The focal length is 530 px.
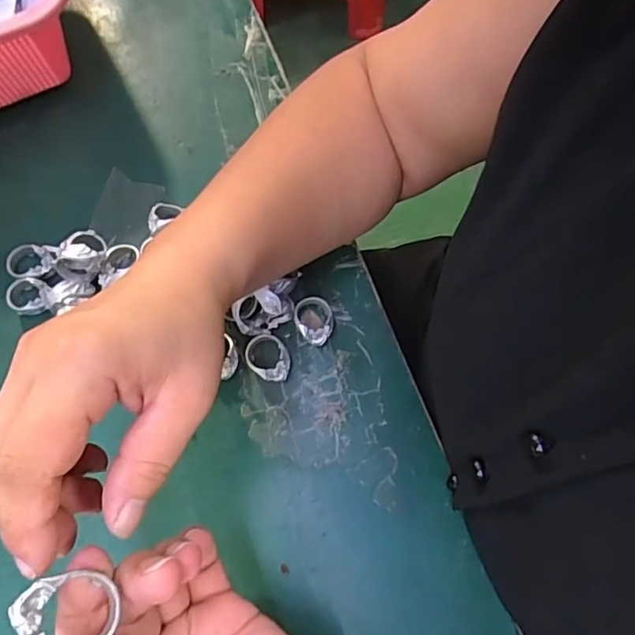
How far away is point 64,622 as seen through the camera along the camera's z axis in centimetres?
18.5

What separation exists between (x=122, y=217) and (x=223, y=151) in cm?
8.7

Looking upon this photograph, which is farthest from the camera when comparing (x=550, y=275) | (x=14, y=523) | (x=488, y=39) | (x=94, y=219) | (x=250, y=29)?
(x=250, y=29)

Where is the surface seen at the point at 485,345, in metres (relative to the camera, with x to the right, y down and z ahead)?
(0.077, 0.013, 0.246)

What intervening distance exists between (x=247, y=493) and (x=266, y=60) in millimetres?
322

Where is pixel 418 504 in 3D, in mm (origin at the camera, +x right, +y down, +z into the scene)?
(58, 107, 304)

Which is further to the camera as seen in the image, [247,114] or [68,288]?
[247,114]

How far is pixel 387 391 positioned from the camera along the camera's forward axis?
1.079 feet

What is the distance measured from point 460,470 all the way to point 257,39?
36.2 cm

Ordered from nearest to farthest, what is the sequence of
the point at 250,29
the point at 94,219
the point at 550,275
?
1. the point at 550,275
2. the point at 94,219
3. the point at 250,29

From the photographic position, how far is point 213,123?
401mm

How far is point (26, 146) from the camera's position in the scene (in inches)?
15.34

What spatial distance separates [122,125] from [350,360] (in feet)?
0.830

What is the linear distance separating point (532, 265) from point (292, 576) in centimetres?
20.5

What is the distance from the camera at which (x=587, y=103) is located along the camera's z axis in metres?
0.197

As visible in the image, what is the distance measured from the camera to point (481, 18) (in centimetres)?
24.2

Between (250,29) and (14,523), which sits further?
(250,29)

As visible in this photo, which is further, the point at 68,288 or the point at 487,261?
the point at 68,288

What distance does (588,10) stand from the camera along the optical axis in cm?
19.0

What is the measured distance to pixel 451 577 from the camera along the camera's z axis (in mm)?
290

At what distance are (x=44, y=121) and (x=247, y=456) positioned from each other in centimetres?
29.7

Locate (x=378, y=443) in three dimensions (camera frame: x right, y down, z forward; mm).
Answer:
(36, 75, 318)

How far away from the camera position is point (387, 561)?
11.62 inches
